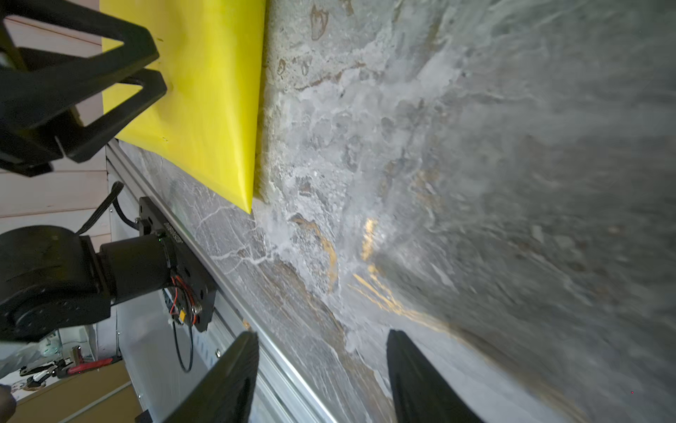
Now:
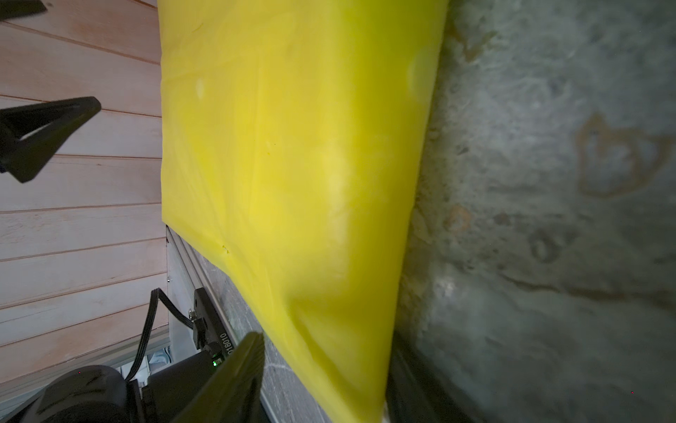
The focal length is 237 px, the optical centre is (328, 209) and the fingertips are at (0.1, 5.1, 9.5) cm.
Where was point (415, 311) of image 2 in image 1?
[269, 126]
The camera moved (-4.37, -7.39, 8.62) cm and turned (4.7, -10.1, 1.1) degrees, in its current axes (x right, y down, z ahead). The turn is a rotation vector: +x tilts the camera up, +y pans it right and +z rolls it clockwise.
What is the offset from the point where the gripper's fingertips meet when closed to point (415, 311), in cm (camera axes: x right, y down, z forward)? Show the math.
In image 1: (269, 126)
Lens distortion: small, but non-square pixels can throw off triangulation
Depth: about 8.6 cm
Right of the camera: about 3.2 cm
Down from the camera: about 3.4 cm
From the fingertips = (right, down, depth) - fingertips = (3.2, 3.4, 8.6) - (0.1, 5.1, 9.5) = (3.1, -1.7, -0.9) cm
Would the fingertips close on that exact spot? no
